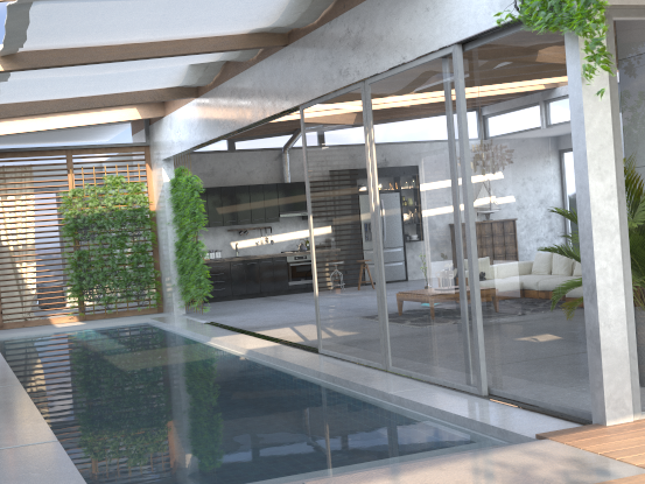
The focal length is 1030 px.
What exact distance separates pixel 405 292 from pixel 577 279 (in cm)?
256

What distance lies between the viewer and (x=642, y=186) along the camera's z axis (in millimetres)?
6644

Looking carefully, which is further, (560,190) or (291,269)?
(291,269)

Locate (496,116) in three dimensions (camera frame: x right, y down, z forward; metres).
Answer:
(1.29, -0.93, 7.61)

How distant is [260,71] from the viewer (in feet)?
41.1

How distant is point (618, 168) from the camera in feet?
21.4

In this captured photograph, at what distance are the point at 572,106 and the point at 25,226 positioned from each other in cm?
1365

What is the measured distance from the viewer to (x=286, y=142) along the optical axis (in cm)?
2165

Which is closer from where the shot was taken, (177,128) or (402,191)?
(402,191)

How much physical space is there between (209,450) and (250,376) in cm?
340

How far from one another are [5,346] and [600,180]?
11.4 meters

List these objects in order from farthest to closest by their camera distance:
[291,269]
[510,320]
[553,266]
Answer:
[291,269], [510,320], [553,266]

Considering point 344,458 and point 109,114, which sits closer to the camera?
point 344,458

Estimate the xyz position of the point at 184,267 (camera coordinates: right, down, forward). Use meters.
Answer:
(-2.34, 0.44, 17.68)

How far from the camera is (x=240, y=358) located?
11997mm

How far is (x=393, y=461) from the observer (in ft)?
21.0

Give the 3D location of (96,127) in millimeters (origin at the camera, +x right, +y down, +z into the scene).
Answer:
(-4064, -2056, 18720)

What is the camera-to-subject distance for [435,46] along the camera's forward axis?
323 inches

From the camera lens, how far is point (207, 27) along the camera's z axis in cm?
1028

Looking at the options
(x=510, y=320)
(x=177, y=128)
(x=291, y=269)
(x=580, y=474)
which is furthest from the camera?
(x=291, y=269)

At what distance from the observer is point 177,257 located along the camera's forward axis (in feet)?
59.3

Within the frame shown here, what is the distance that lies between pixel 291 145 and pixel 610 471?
54.7 feet

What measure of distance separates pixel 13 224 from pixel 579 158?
14.1m
